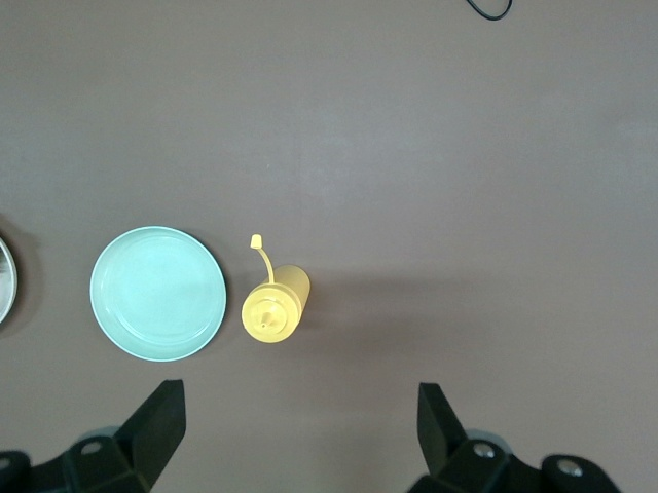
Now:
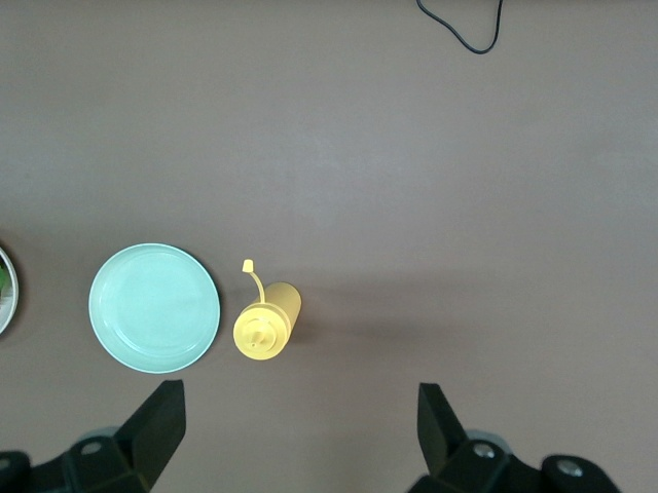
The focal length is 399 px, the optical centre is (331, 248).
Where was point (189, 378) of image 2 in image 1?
[196, 367]
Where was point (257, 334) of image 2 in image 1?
[267, 315]
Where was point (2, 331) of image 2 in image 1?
[2, 320]
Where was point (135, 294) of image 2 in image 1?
[137, 279]
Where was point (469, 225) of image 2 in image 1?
[484, 202]
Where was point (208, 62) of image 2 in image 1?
[208, 35]
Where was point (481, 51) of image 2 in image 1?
[495, 17]
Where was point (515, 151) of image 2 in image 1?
[532, 123]
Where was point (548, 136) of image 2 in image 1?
[566, 106]
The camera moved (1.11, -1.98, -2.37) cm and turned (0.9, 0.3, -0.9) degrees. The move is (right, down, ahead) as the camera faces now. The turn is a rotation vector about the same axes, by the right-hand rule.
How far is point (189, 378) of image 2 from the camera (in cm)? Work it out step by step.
Same point in image 1: (196, 367)
Lens distortion: small
With the camera's turn undone = (196, 367) rotated by (-0.9, -0.3, 0.9) degrees = (191, 372)
Parallax in y = 372 - 378 = -6 px, too small to triangulate
Depth ≈ 62.3 cm
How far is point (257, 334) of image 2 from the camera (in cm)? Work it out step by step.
Same point in image 1: (267, 315)
Lens distortion: small
With the camera's turn undone = (267, 315) rotated by (-0.9, -0.3, 0.9) degrees = (264, 320)
Parallax in y = 320 - 334 = -14 px
Pixels from centre = 320 - 248 = 72 px
Depth = (focal length · move down - pixels from centre · move ahead) / parallax = (399 · (-1.98) - 72 · (-2.37)) / (-14) = (-790.02 - (-170.64)) / (-14) = -619.38 / (-14) = 44.2 cm
